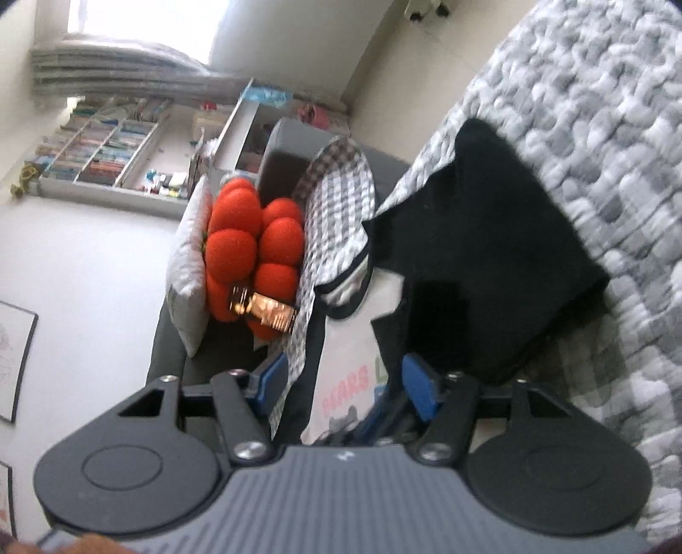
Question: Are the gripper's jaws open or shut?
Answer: The gripper's jaws are open.

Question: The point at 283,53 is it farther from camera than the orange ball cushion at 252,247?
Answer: yep

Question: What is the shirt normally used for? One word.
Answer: Wearing

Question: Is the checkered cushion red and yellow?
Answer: No, the checkered cushion is grey and white.

